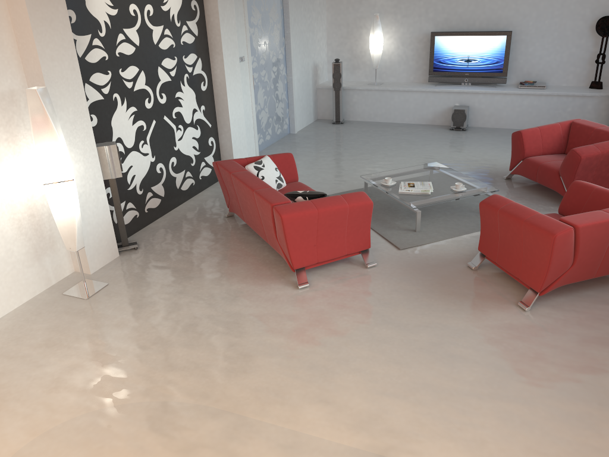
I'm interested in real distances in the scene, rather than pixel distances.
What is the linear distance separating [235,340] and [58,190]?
1879mm

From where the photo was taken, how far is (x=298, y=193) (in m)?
4.75

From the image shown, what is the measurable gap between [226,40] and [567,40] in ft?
19.3

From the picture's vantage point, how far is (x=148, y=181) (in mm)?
5915

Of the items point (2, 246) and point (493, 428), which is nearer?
point (493, 428)

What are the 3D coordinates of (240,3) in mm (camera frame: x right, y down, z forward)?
(-880, -3097, 7256)

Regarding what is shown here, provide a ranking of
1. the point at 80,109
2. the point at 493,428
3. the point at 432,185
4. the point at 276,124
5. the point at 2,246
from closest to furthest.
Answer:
1. the point at 493,428
2. the point at 2,246
3. the point at 80,109
4. the point at 432,185
5. the point at 276,124

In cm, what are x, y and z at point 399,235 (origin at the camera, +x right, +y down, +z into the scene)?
(99, 8, 545)

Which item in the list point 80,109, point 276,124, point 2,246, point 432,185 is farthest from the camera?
point 276,124

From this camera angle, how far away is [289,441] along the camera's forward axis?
3.05 meters

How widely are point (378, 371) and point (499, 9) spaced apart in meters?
7.77

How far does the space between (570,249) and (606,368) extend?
88 centimetres

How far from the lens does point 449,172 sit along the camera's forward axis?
633 cm

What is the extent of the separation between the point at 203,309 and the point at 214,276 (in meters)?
0.55

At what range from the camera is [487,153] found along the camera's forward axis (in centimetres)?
792

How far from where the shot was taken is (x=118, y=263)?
5185 mm

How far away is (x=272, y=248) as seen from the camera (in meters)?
5.34

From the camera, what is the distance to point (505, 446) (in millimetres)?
2957

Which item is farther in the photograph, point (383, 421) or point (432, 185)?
point (432, 185)

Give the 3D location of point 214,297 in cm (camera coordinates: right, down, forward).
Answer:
(-77, 59, 453)

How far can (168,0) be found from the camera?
584 cm

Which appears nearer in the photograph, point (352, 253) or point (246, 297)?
point (246, 297)

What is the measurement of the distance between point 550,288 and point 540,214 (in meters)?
0.59
